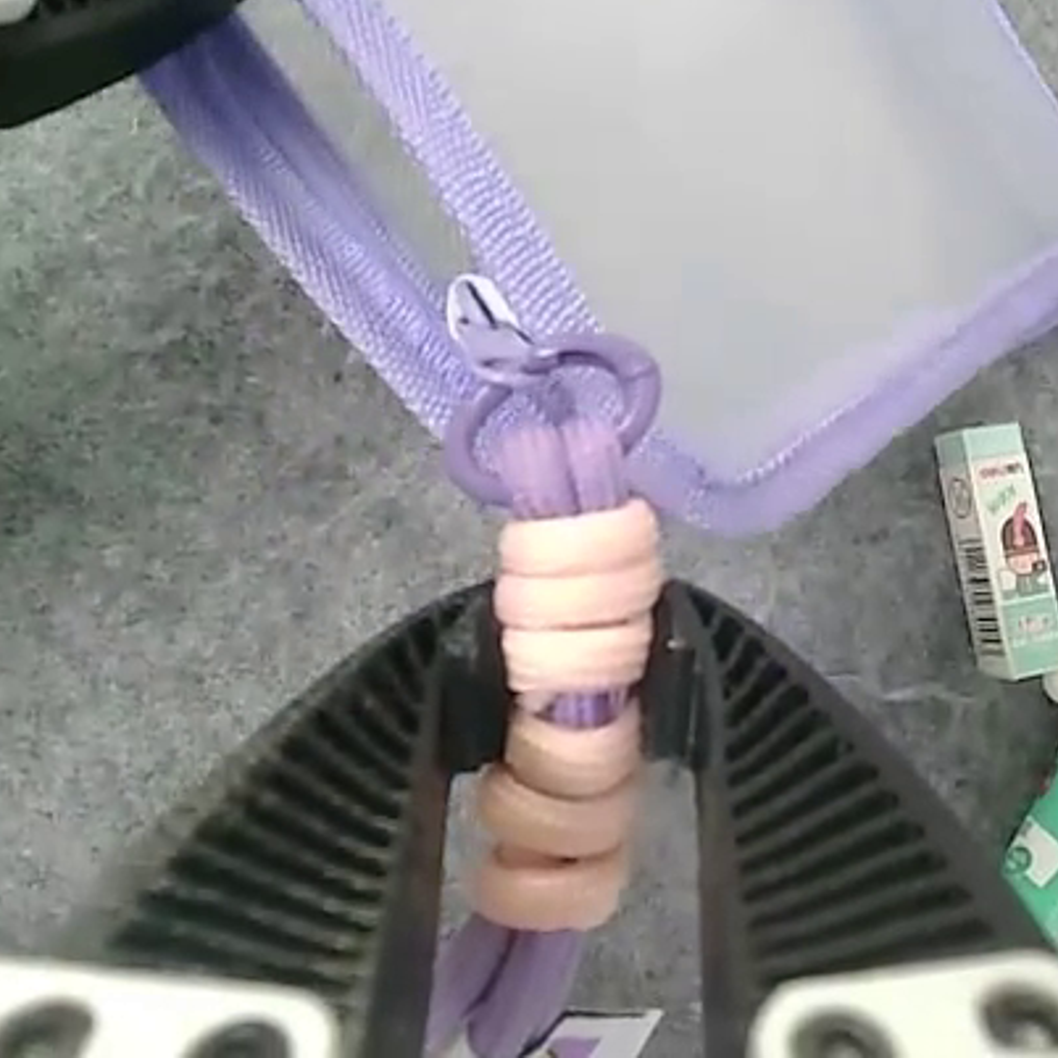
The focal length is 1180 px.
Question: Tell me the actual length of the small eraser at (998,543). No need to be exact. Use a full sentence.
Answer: Taking its longest dimension, the small eraser at (998,543) measures about 60 millimeters.

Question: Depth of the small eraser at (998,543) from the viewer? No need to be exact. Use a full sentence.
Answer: The distance from the camera to the small eraser at (998,543) comes out to 283 millimeters.

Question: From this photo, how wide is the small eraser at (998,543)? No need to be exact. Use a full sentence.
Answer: The breadth of the small eraser at (998,543) is about 21 millimeters.

